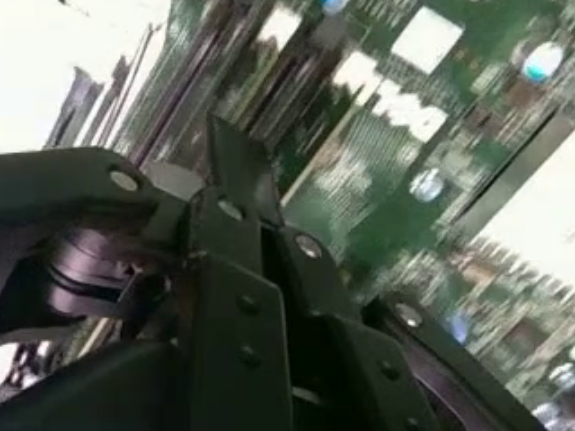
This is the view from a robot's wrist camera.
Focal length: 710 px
Estimate how far point (507, 340) lies from point (105, 246) in the physical scene. (in cm) Reply in plain English. Roughly 16.6 cm.
In this picture, how far from the camera is point (507, 340)? (in cm) Reply in plain English. It's 23.9 cm away.
How much is the distance from point (545, 352) to point (193, 307)? (in cm) Reply in plain English. Looks like 18.3 cm.
Is the camera more than 13 cm away from point (545, 352)? Yes
depth check: point (396, 277) vs point (193, 307), which is farther
Reply in plain English. Point (396, 277) is further.
please estimate depth for point (428, 103)
(in cm) Reply in plain English. Around 19.6 cm.
